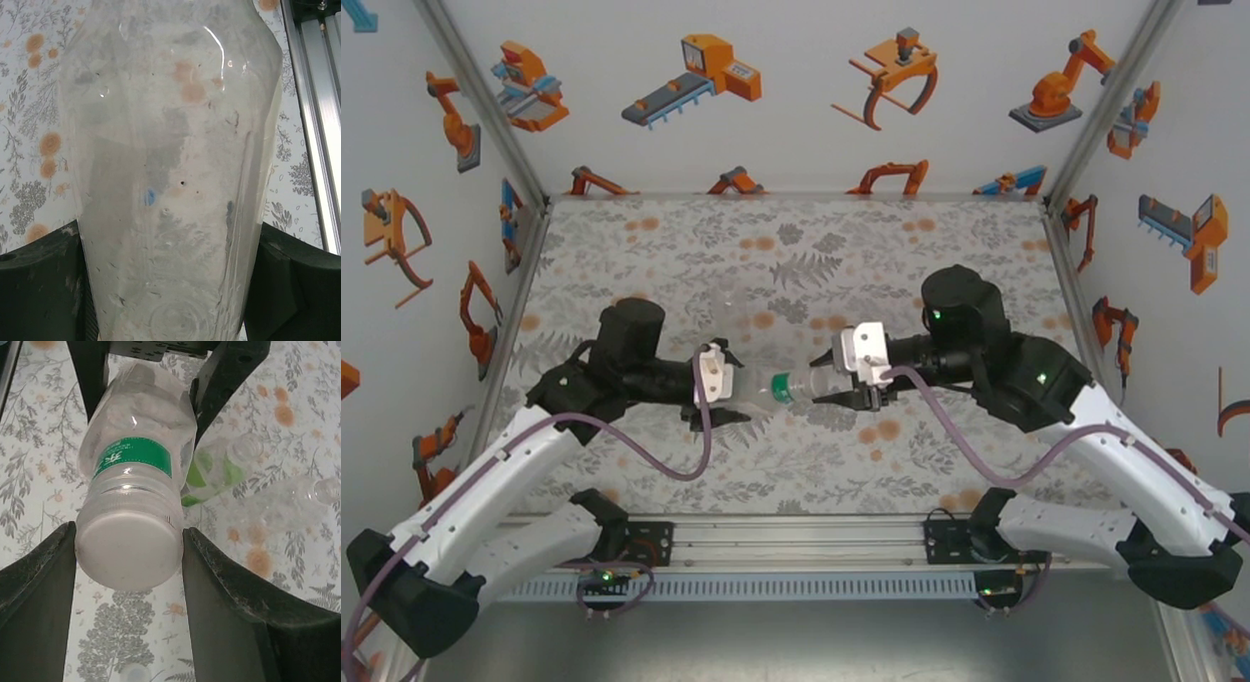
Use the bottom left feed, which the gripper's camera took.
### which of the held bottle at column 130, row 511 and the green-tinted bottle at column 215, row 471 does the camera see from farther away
The green-tinted bottle is further away.

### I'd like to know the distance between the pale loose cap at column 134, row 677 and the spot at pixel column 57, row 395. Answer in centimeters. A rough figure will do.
36 centimeters or so.

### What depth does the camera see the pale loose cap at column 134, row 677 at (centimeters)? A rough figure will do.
It's about 46 centimeters away.

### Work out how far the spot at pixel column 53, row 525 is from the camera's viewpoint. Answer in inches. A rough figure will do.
It's 18 inches away.

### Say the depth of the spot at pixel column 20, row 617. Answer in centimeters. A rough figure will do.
About 7 centimeters.

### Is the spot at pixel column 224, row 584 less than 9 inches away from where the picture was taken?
Yes

